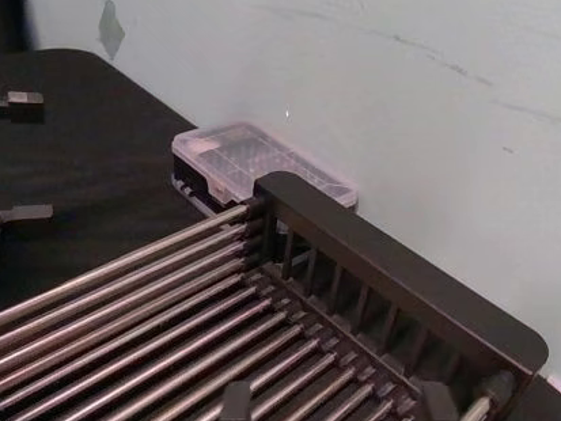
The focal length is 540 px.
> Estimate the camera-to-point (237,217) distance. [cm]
Around 37 cm.
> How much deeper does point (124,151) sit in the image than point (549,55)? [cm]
Around 27 cm.
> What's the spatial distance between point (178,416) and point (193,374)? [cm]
Around 3 cm.
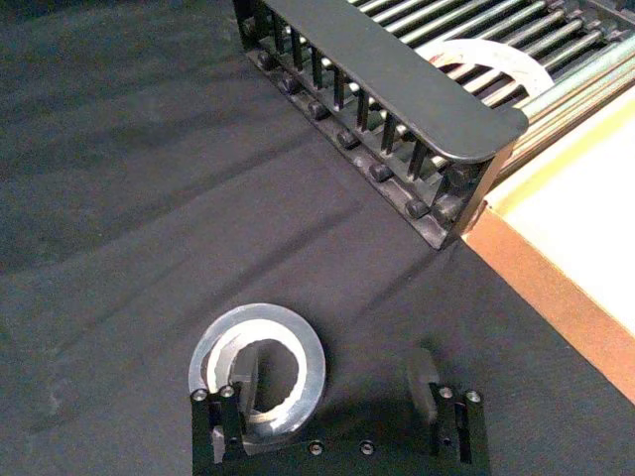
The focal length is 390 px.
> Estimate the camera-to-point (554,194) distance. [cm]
Around 23 cm.
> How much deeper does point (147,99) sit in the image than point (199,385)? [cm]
Around 11 cm.
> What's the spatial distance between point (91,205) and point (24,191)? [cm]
Around 5 cm.
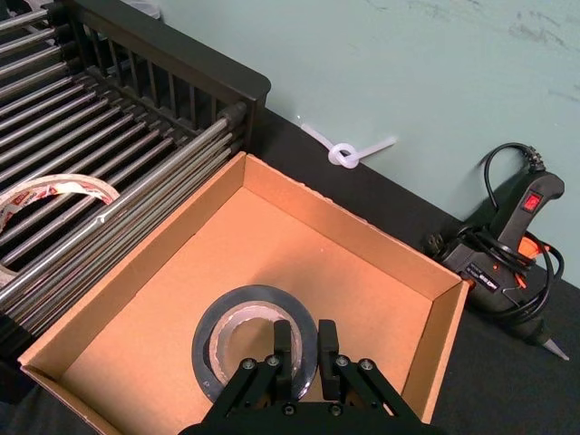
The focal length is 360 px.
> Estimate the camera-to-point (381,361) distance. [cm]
Around 25 cm.
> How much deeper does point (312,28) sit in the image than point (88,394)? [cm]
Around 10 cm.
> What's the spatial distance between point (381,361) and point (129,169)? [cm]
Around 25 cm.
